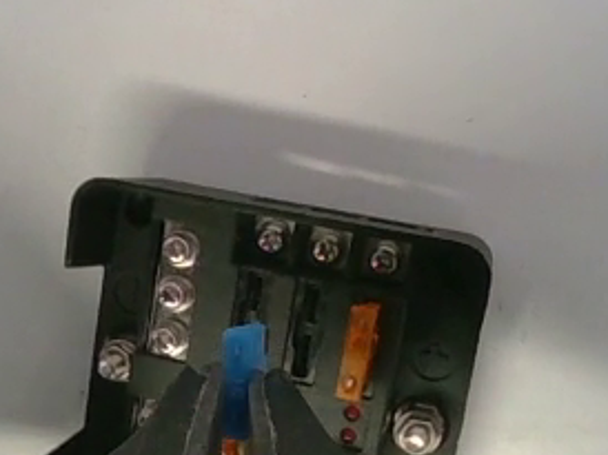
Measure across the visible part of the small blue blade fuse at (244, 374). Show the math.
Physical size ≈ 1.8 cm
Edges: (244, 325), (244, 438)
Size in the image = 438 - 325 = 113 px
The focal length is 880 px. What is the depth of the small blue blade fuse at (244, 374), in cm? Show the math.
Distance from the camera = focal length × physical size / size in the image = 880 × 1.8 / 113 = 14.0 cm
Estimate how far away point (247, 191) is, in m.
0.207
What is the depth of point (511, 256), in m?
0.192
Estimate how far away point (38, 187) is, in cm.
22.3
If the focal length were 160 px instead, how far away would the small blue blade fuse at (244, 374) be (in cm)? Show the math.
Distance from the camera = focal length × physical size / size in the image = 160 × 1.8 / 113 = 2.5 cm
